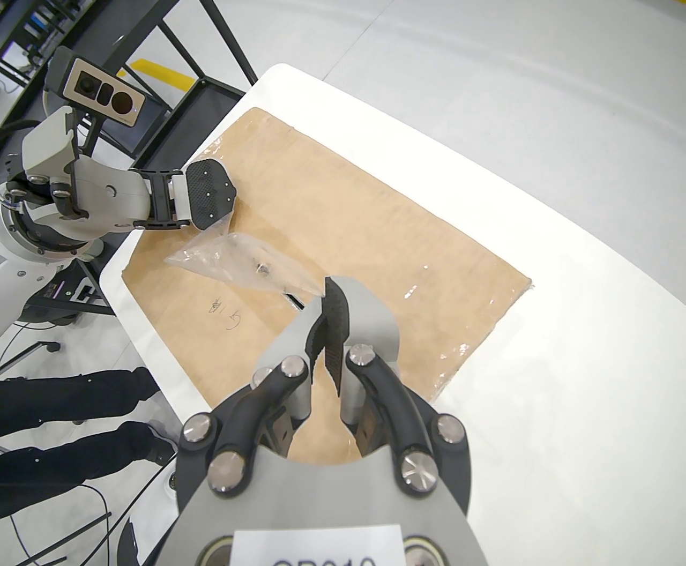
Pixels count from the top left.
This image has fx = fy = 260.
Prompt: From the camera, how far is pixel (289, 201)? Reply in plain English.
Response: Seen from the camera, pixel (289, 201) lies at a depth of 0.219 m.

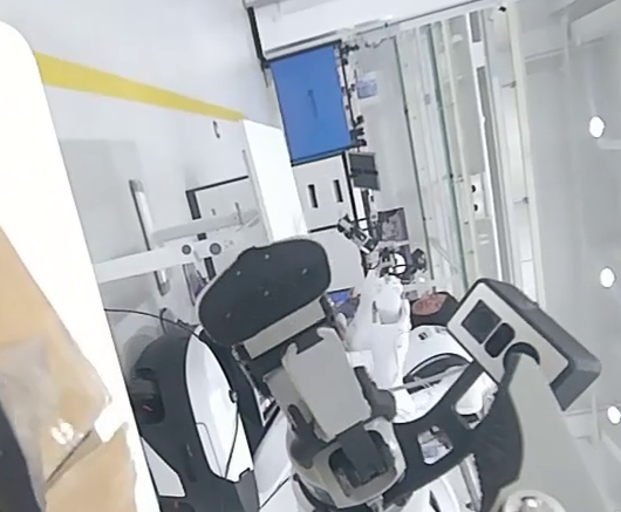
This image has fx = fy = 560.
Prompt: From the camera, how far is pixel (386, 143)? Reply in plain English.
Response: Seen from the camera, pixel (386, 143) lies at a depth of 6.864 m.

